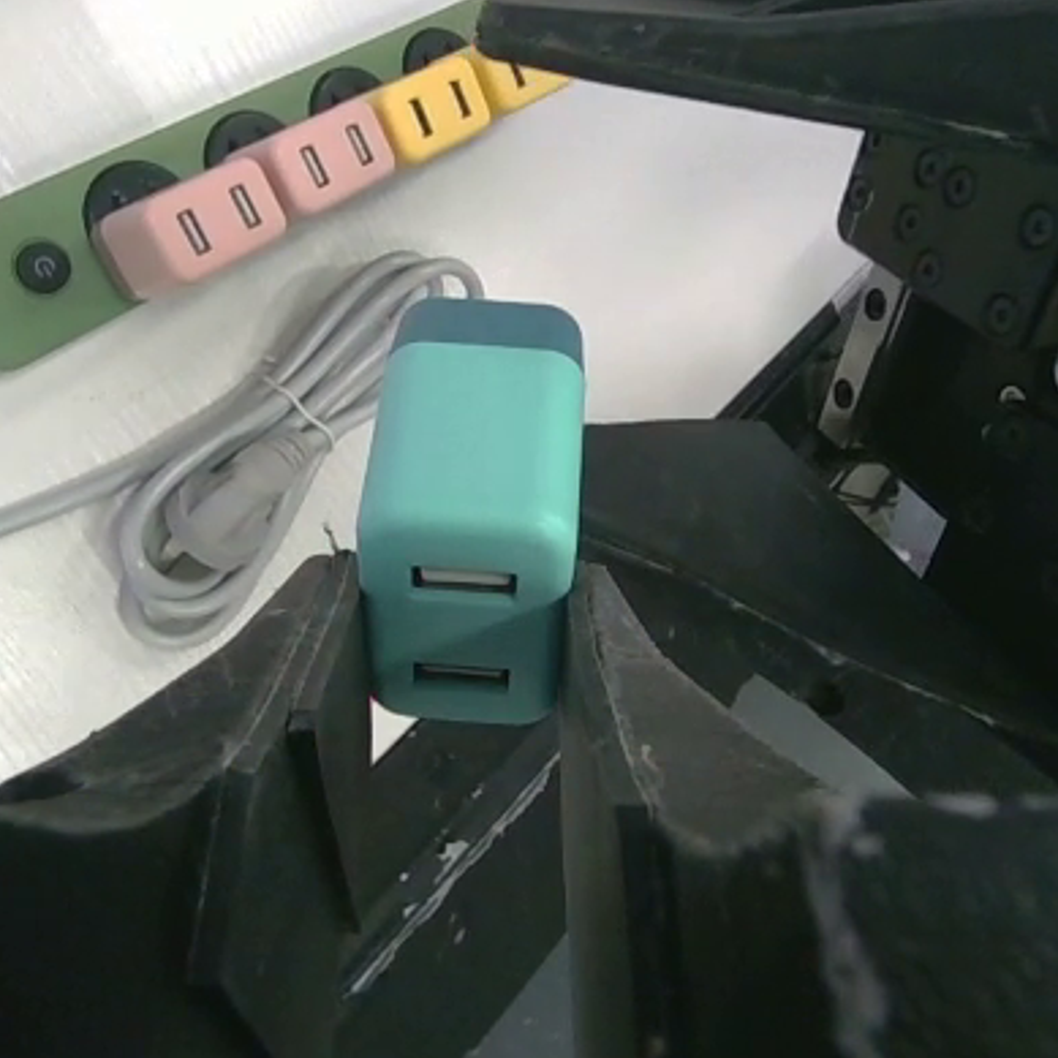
Would the green power strip have to move rightward in the image to sit directly above or below the teal plug at (x=477, y=439)?
a) yes
b) no
Answer: a)
Packing a shelf left to right in the order shown in the photo, does the green power strip go in before or after the yellow plug at (x=433, y=110)?
a) before
b) after
Answer: a)
If this scene were split into depth-ordered layers for compositing, would the layer for the teal plug at (x=477, y=439) sit above the layer for the green power strip?
a) yes
b) no
Answer: a)
Applying a synthetic depth-of-field filter focused right near the lens, which would lose more detail, the green power strip or the teal plug at (x=477, y=439)?
a) the green power strip
b) the teal plug
Answer: a)
